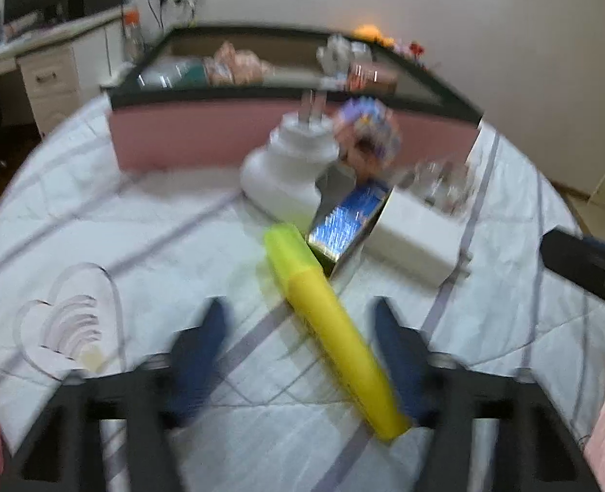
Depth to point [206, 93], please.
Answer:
approximately 151 mm
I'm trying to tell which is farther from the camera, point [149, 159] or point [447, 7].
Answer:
point [447, 7]
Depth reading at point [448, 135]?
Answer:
approximately 208 mm
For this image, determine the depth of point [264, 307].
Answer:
approximately 129 mm
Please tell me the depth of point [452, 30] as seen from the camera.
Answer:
approximately 1065 mm
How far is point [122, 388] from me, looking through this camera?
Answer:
approximately 63 mm
